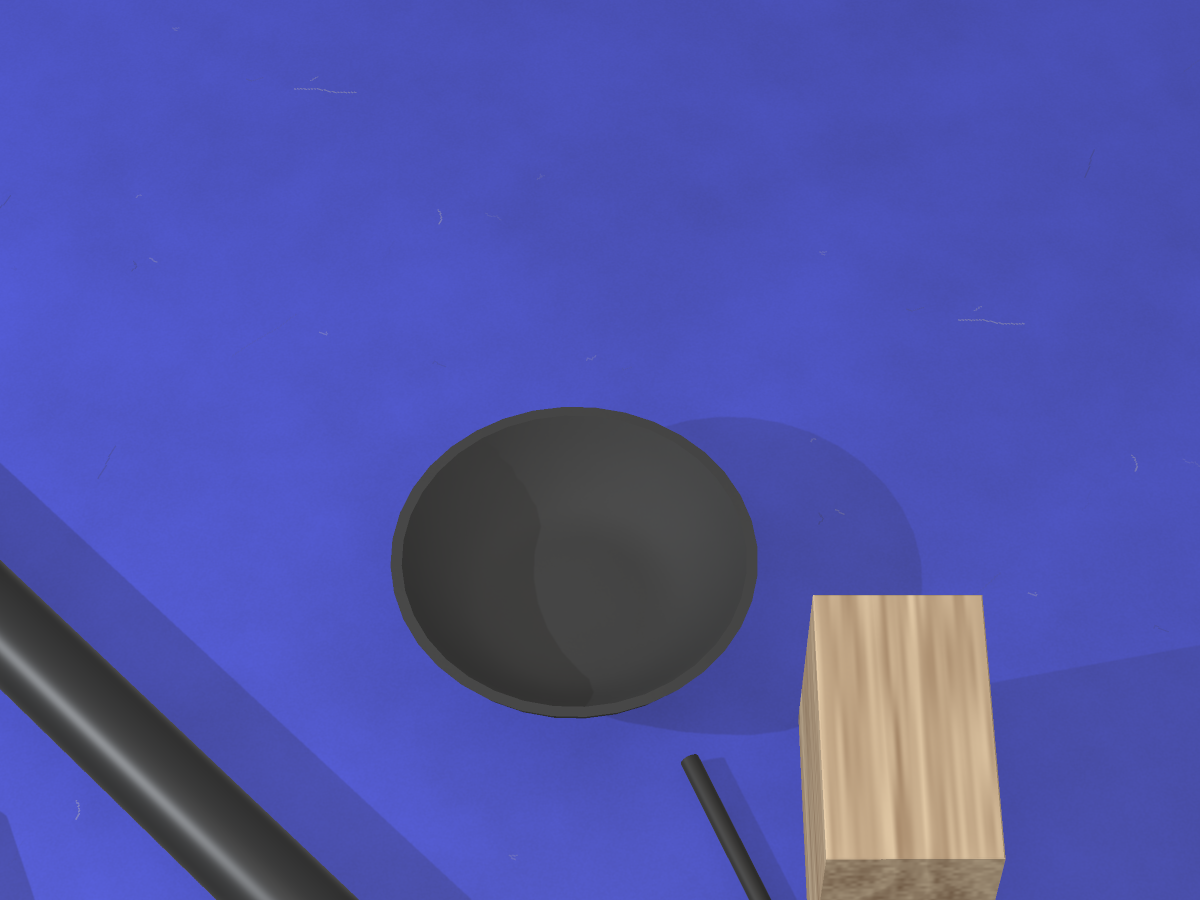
A straight line from the block @ column 899, row 750 to the bowl @ column 574, row 562 would be 13 cm long.
Of the pair point column 526, row 495 and point column 852, row 775, the one farther out is point column 526, row 495.
In this photo, of point column 366, row 164 and point column 313, row 880, the one closer to the camera is point column 313, row 880.
From the lens, the block @ column 899, row 750 is about 72 cm away.
Of point column 52, row 731 and point column 1028, row 221, the camera is farther from point column 1028, row 221.
